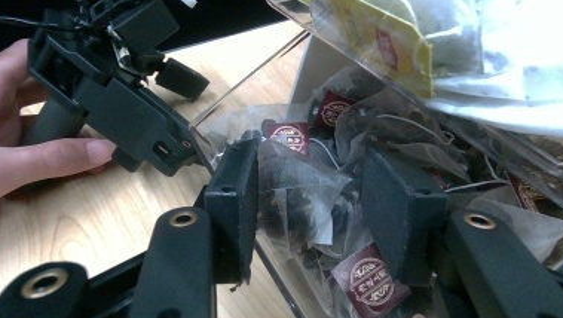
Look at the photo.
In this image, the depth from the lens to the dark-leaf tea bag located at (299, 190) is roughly 0.127 meters.
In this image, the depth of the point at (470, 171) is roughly 0.116 meters.
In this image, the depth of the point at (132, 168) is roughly 0.200 meters.
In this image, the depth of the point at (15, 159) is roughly 0.174 meters.
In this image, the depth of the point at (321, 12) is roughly 0.097 meters.
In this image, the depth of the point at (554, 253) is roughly 0.091 meters.
